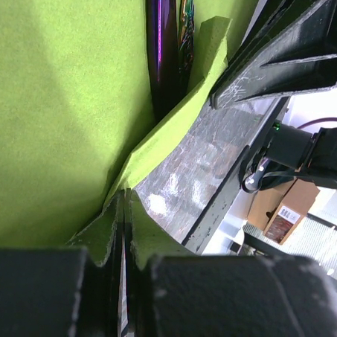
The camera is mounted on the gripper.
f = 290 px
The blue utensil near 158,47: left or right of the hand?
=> Right
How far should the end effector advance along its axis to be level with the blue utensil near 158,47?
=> Roughly 3.0 cm
